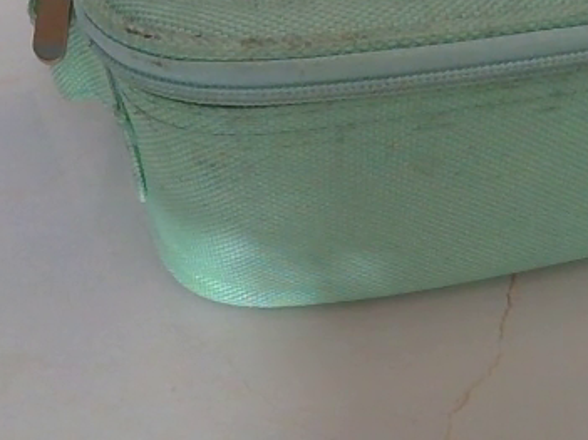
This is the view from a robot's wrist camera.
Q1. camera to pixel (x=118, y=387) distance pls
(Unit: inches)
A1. Depth: 7.0 inches.

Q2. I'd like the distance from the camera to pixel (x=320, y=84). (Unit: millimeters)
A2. Roughly 135 millimeters.

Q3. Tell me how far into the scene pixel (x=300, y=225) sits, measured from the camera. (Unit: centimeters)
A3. Its depth is about 16.5 centimeters.

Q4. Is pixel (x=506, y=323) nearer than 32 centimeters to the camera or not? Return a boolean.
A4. True

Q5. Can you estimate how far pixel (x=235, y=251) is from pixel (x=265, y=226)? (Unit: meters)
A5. ~0.014 meters

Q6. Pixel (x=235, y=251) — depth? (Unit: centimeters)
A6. 17.3 centimeters from the camera.

